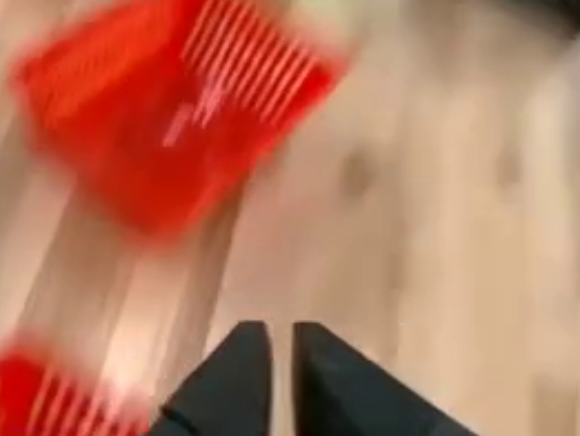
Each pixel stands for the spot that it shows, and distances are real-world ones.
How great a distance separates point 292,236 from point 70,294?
129mm

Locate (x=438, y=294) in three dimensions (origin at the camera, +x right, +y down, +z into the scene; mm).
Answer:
(85, 45, 425)

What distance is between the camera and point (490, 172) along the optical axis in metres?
0.49

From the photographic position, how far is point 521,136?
527 mm

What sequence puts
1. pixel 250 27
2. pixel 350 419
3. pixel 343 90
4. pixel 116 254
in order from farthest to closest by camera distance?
1. pixel 343 90
2. pixel 250 27
3. pixel 116 254
4. pixel 350 419

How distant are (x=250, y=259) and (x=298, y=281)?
29 millimetres

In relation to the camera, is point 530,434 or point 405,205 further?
point 405,205

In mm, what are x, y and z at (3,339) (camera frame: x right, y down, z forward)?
(-131, 55, 316)

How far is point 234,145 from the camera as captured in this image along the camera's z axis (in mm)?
423

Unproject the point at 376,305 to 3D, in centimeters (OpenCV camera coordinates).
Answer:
(4.7, 4.9, 40.4)

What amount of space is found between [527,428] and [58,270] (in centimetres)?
26.4

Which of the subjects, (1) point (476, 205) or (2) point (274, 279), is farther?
(1) point (476, 205)

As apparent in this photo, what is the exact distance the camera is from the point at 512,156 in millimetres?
512

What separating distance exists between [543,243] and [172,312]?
0.26m

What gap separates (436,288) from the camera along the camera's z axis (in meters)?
0.43

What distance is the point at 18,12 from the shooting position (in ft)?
1.37

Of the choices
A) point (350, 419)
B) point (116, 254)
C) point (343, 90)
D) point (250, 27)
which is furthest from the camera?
point (343, 90)

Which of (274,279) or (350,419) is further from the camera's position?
(274,279)

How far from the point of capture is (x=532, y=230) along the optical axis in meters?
0.48

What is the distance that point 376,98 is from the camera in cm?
49.1

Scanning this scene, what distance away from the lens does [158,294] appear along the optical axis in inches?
14.07

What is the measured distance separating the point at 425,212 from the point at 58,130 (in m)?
0.23

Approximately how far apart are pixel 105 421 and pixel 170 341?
2.21 inches
